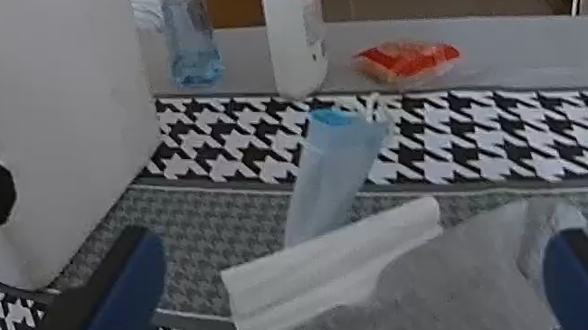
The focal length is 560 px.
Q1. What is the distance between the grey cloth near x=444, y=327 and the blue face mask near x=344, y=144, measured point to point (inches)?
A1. 3.6 inches

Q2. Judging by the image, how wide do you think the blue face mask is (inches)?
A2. 1.2 inches

